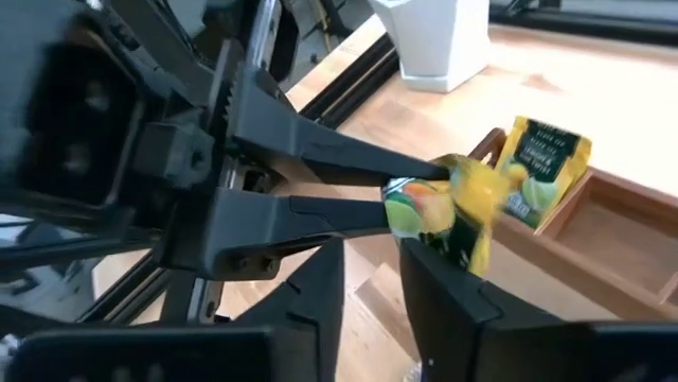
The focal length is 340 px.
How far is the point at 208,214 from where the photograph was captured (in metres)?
0.115

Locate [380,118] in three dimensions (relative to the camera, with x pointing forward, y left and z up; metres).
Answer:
(0.493, -0.052, 0.105)

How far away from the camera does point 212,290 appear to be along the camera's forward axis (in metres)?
0.132

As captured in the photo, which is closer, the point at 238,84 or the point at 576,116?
the point at 238,84

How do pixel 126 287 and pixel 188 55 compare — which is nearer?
pixel 188 55

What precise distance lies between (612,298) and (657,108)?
209 millimetres

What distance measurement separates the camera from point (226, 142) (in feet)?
0.416

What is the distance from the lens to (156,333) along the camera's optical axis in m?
0.034

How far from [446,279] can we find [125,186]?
0.348 feet

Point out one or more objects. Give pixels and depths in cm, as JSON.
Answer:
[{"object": "yellow-green sachet", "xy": [450, 207], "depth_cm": 10.3}]

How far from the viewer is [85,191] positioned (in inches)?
3.89

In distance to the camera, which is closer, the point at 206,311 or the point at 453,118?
the point at 206,311

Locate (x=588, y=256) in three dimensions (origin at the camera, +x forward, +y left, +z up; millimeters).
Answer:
(273, -196, -52)

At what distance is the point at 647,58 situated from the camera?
35.8 centimetres

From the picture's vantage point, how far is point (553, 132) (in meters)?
0.272

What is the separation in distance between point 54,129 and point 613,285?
0.293 m

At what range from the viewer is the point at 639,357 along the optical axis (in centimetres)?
3.6

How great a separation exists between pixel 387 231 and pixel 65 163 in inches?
3.90
